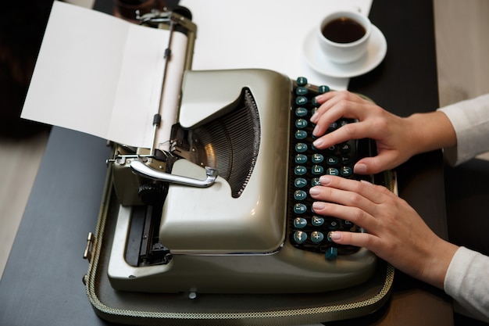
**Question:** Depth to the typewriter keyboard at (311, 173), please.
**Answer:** About 40.0 inches

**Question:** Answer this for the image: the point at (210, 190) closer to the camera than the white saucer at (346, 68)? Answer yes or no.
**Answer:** Yes

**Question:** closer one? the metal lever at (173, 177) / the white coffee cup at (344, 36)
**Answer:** The metal lever

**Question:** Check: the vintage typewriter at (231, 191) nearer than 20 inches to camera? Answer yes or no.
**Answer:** No

